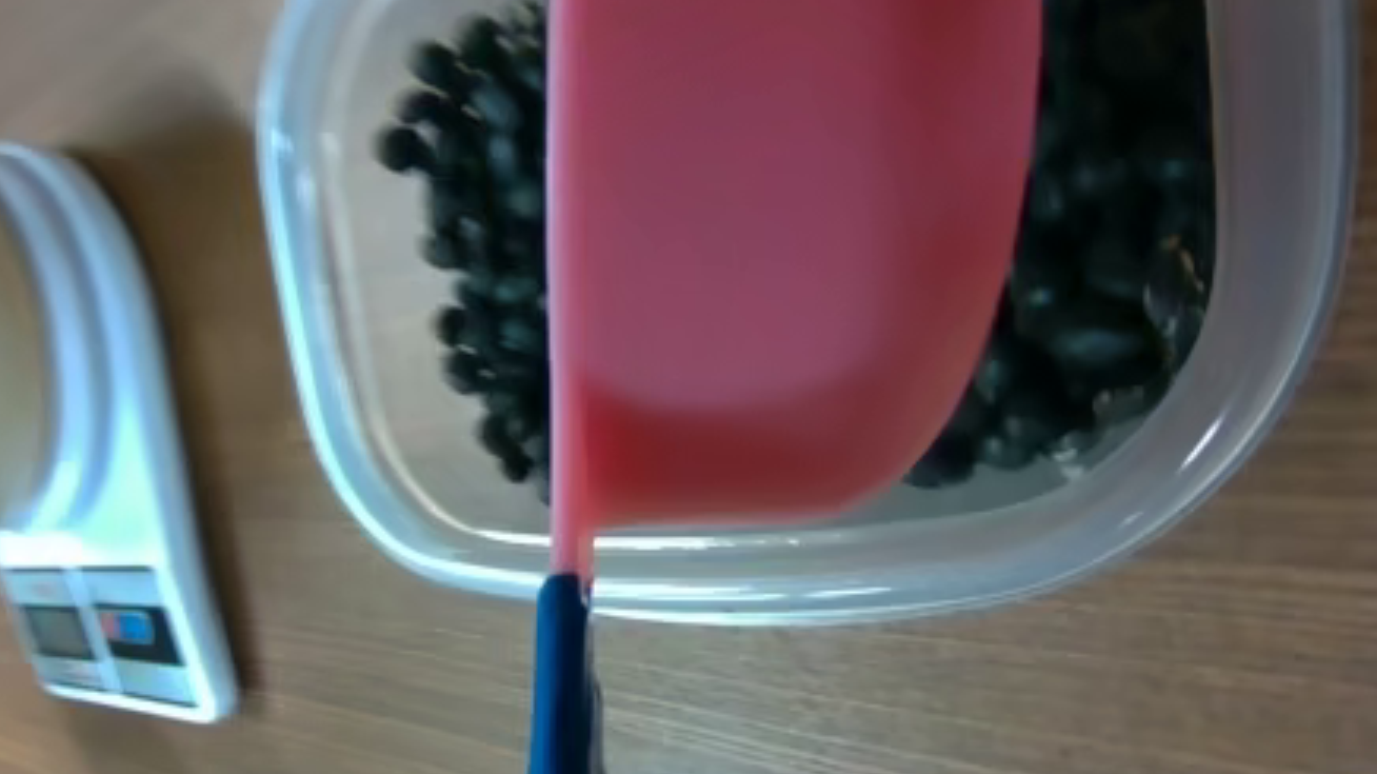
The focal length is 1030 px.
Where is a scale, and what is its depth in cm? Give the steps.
Pixel: (93, 551)
Opposite edges: (10, 145), (132, 710)
Size in pixels = √((132 - 10)² + (710 - 145)²) = 578 px
Real size ≈ 21.7 cm
Distance = focal length × real size / size in pixels = 1030 × 21.7 / 578 = 38.7 cm
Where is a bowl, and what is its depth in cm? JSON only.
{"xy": [949, 551], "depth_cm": 12.7}
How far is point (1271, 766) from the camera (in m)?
0.17
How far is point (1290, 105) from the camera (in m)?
0.10
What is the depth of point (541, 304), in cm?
19.7
